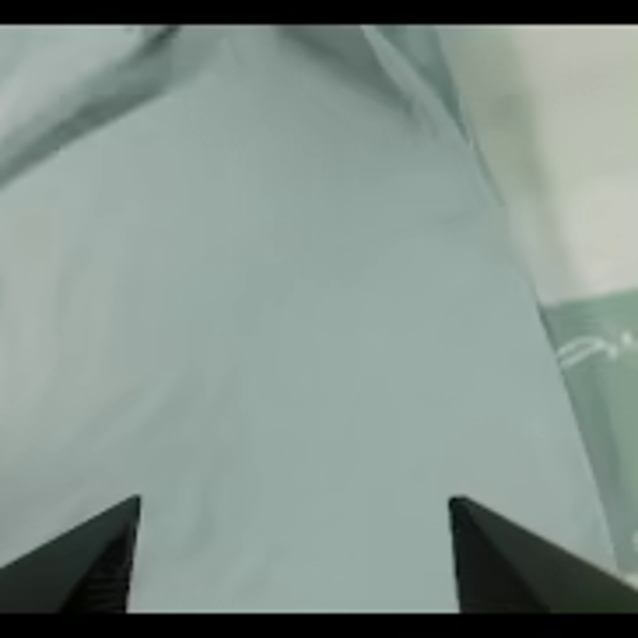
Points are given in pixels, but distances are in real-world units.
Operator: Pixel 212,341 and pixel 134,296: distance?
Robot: 5.1 centimetres or so.
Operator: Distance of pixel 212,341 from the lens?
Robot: The depth is 38.1 centimetres.
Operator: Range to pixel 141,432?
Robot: 41.3 centimetres or so.
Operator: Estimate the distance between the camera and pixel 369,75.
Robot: Looks like 31.8 centimetres.
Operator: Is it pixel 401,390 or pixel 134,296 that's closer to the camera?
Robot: Should be pixel 401,390.
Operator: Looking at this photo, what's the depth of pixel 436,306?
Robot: Its depth is about 31.9 centimetres.
